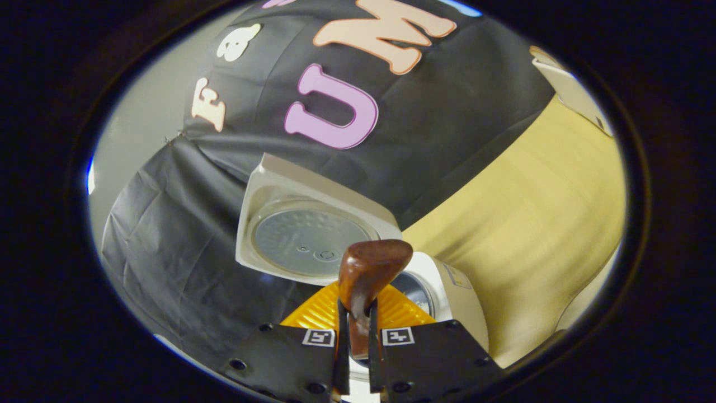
Depth comparison between the point at (225, 123) and the point at (474, 224): which is farther?
the point at (225, 123)
The point at (217, 263): how much farther than the point at (366, 226) (inches)? Round it.
12 in
If you measured straight from the point at (474, 224) to the point at (498, 292) with a ruler, what would you get (inches)? Round it.
8 in
Estimate depth: the point at (498, 292). In inches, please. Round it.
8 in
